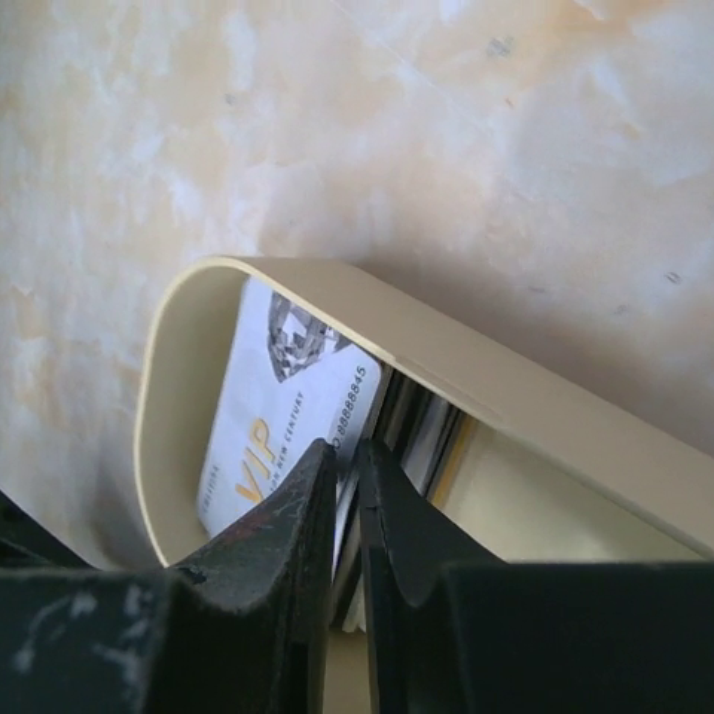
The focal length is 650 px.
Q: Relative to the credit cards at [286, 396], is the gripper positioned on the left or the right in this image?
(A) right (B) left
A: (A)
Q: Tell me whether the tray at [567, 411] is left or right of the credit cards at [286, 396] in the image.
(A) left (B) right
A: (B)
